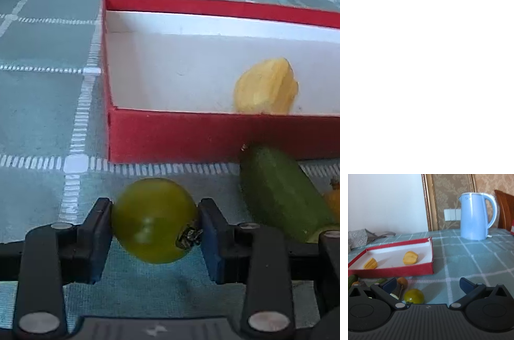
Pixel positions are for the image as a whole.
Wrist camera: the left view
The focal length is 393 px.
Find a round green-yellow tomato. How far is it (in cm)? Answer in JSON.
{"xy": [155, 220], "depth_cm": 13.0}
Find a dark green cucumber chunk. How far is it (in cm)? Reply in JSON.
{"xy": [282, 192], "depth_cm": 15.8}
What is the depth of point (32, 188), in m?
0.184
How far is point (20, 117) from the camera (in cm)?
23.2
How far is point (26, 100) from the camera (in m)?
0.248
